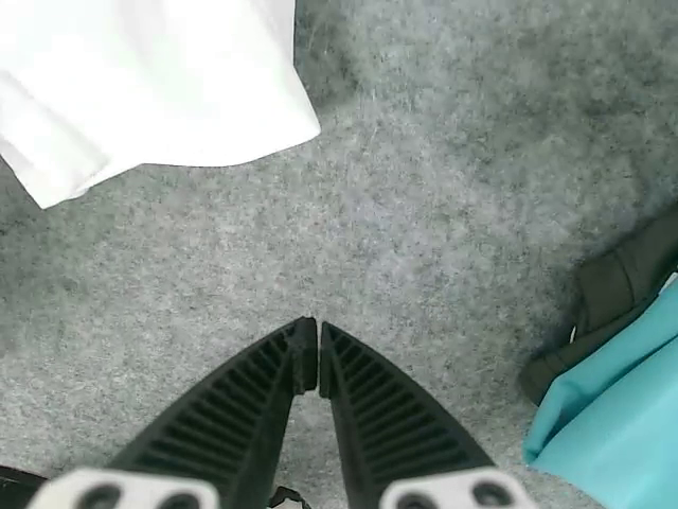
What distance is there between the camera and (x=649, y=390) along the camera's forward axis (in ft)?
0.642

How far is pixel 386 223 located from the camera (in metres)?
0.215

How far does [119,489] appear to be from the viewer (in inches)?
2.80

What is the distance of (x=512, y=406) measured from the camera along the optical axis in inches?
10.01

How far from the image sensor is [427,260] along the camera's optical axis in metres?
0.222

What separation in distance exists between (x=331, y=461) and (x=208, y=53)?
21.2 cm

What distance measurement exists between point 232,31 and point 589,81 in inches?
5.51

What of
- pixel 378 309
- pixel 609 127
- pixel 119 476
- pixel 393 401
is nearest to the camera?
pixel 119 476

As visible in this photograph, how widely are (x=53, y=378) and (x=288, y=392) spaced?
0.645 feet

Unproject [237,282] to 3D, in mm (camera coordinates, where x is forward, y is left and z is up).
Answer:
(227, 53, -13)

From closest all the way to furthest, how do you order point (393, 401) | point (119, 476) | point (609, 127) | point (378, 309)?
point (119, 476)
point (393, 401)
point (609, 127)
point (378, 309)

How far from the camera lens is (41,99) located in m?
0.192

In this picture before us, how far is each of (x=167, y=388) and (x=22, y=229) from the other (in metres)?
0.103

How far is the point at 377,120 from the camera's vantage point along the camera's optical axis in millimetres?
197

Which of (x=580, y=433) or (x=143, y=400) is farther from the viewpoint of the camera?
(x=143, y=400)

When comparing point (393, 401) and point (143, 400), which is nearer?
point (393, 401)

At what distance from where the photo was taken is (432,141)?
0.200 m

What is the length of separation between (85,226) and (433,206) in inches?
6.18

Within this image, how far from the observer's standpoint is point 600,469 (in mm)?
211

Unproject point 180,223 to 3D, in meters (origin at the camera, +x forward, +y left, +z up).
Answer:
(0.215, 0.076, 0.014)

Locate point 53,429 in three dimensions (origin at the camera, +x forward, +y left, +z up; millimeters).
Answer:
(263, 163, -96)

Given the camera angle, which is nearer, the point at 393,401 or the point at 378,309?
the point at 393,401

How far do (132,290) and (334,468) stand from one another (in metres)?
0.144
